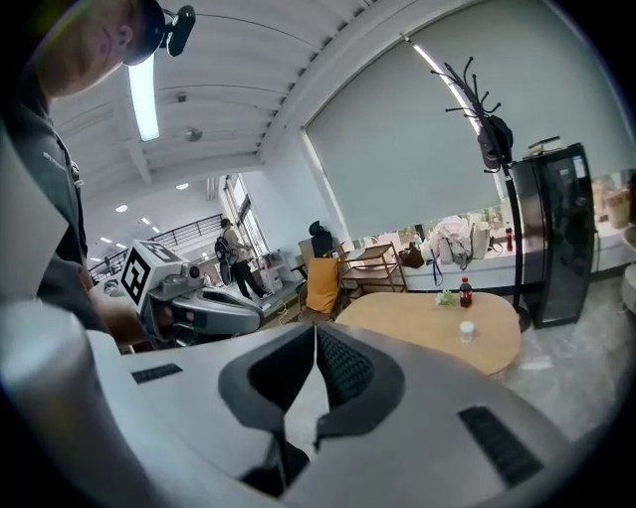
Query: The surface at column 318, row 299 and the surface at column 211, row 180: distance (cm)? Reply in plain English.
Result: It's about 679cm.
Query: how far is the surface at column 448, row 215 from the surface at column 341, row 217 in real life
(in cm) Reply in plain English.
Result: Just about 131cm.
Query: Can you see whether the surface at column 314, row 280 or the surface at column 211, row 180 is farther from the camera? Reply in plain English.
Result: I'd go with the surface at column 211, row 180.
Query: Distance of the surface at column 276, row 282 from camera < 100cm? Reply YES or NO.
Result: NO
Query: How far do you reckon the surface at column 288, row 122 is from the surface at column 276, row 282 (cm)? Reply in plain English.
Result: Around 281cm.
Query: From this vantage point, how far off is the surface at column 318, row 299 (cm)? Reply in plain English.
Result: Close to 137cm.
